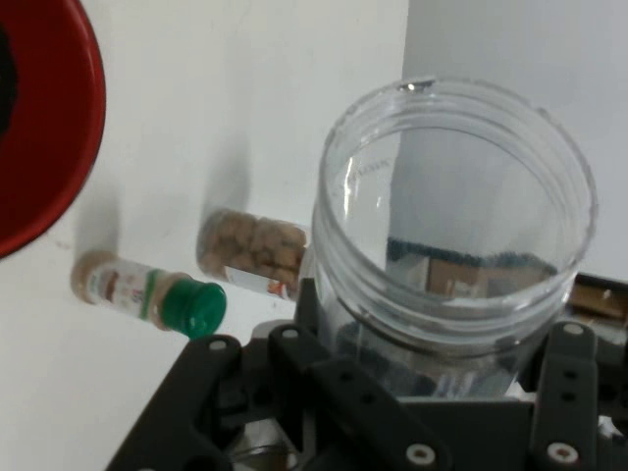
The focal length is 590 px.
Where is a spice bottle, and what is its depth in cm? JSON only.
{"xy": [188, 306], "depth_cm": 35.4}
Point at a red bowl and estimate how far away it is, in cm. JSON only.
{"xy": [51, 139], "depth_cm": 31.7}
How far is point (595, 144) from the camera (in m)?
0.975
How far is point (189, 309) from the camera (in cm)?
35.3
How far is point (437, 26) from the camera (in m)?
1.006
